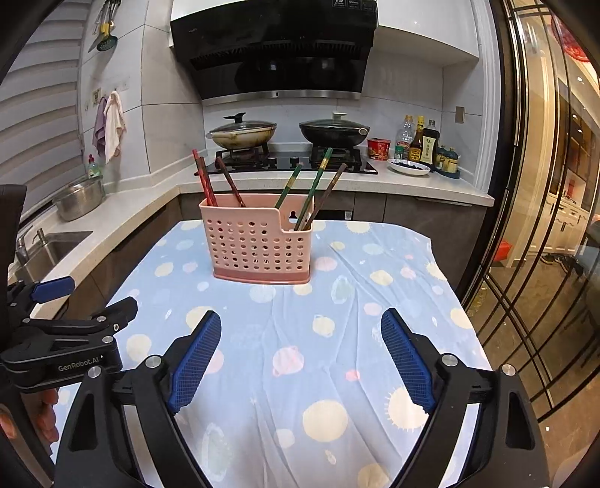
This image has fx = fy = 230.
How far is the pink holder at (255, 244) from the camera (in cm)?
40.6
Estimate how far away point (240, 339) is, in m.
0.310
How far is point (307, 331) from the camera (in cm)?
32.6
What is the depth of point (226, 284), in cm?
40.7
